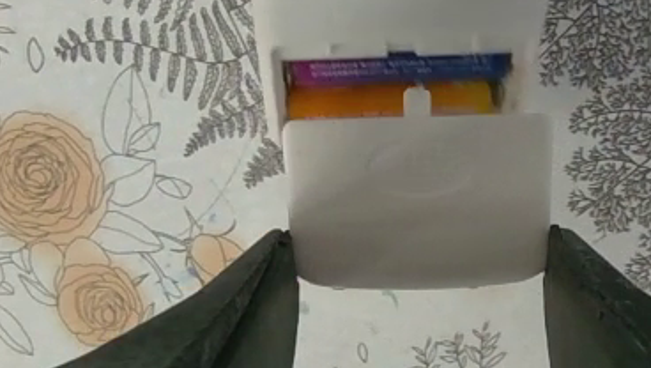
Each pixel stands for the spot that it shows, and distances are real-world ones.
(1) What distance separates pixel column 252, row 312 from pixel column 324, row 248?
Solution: 1.5 inches
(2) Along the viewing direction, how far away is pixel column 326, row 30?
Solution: 5.3 inches
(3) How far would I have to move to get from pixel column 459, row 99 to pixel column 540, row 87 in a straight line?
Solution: 2.5 inches
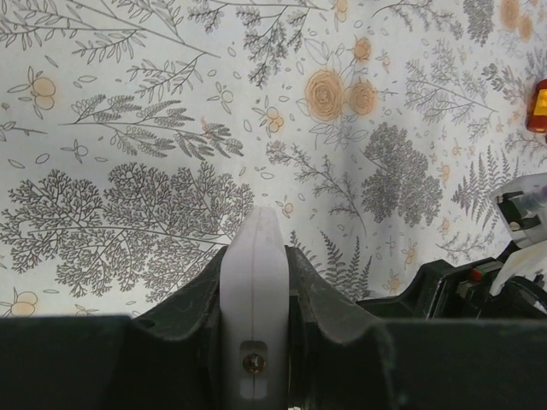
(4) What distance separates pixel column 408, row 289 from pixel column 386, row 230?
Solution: 4.1 inches
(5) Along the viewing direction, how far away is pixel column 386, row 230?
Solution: 13.8 inches
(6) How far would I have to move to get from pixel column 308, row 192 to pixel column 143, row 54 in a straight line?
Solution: 6.0 inches
